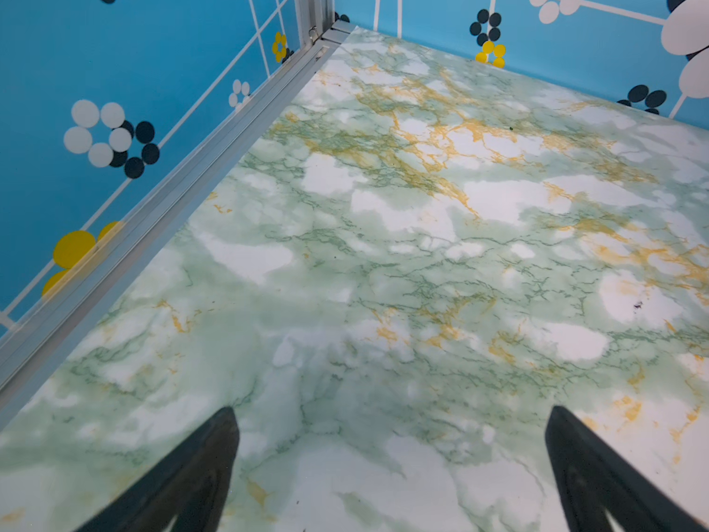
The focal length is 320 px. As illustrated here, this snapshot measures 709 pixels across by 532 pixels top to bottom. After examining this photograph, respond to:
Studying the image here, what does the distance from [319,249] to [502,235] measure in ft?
0.452

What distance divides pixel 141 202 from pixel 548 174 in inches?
14.26

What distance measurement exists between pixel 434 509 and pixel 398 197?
18.5cm

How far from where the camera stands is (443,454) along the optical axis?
0.167 metres

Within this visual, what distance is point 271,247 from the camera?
226mm

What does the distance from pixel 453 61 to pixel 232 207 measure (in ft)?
0.966

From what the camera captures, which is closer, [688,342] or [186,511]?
[186,511]

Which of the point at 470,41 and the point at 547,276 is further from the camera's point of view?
the point at 470,41

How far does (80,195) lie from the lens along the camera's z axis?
0.251 metres

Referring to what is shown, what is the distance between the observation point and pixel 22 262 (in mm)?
234

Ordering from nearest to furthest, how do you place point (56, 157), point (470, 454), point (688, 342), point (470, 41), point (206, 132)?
point (470, 454), point (688, 342), point (56, 157), point (206, 132), point (470, 41)

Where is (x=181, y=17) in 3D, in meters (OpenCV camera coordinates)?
(-0.143, -0.194, 0.267)

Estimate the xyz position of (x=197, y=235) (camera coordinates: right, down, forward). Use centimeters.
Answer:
(-10.6, -2.1, 23.0)

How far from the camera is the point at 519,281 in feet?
0.699

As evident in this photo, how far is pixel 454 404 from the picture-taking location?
0.581ft

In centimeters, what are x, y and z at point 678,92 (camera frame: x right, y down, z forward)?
(38.5, -19.2, 31.8)

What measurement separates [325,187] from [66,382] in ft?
0.600

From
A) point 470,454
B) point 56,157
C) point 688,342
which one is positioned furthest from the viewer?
point 56,157

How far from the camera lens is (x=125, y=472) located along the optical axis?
16.8cm

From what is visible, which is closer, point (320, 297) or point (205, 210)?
point (320, 297)

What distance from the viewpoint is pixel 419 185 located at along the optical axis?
25.4 cm

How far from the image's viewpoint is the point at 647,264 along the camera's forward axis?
21.9cm

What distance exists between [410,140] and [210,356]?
223 millimetres
